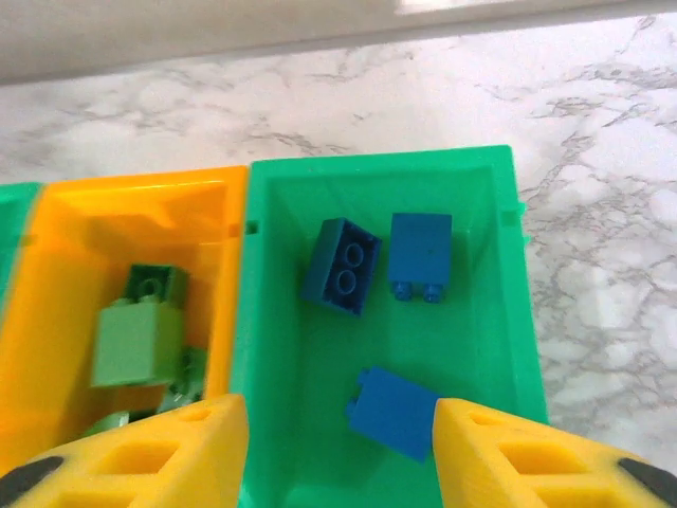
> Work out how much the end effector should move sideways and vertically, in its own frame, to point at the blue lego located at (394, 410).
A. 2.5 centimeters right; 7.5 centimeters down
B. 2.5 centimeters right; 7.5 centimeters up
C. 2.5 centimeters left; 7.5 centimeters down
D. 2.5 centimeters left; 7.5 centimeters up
A. 2.5 centimeters right; 7.5 centimeters down
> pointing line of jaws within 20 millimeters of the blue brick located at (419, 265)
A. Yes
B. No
B. No
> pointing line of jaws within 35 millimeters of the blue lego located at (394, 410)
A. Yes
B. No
B. No
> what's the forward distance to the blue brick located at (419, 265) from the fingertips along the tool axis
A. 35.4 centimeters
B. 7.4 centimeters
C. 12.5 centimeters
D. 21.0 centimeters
C. 12.5 centimeters
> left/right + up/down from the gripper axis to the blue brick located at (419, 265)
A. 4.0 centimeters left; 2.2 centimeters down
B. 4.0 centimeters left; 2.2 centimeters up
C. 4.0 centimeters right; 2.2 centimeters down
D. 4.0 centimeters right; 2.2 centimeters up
C. 4.0 centimeters right; 2.2 centimeters down
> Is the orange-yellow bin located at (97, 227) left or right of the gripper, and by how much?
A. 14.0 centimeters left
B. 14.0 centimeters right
A. 14.0 centimeters left
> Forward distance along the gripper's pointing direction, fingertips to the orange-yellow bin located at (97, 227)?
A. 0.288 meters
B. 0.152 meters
B. 0.152 meters
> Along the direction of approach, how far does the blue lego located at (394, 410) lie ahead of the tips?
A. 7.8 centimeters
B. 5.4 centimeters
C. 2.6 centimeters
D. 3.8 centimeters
A. 7.8 centimeters
